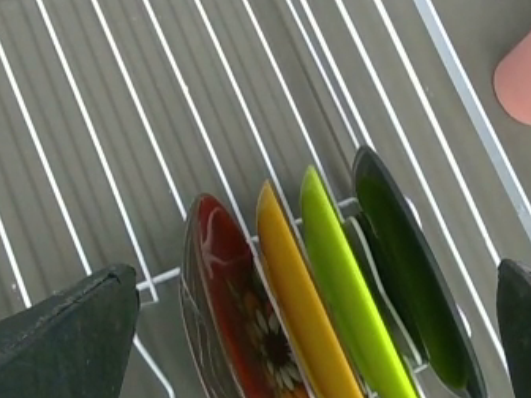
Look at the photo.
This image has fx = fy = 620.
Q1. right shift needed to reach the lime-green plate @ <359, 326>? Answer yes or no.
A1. yes

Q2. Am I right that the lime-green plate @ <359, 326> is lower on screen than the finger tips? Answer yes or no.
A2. Yes.

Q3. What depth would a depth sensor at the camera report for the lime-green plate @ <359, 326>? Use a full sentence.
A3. The lime-green plate @ <359, 326> lies at roughly 25.3 centimetres from the camera.

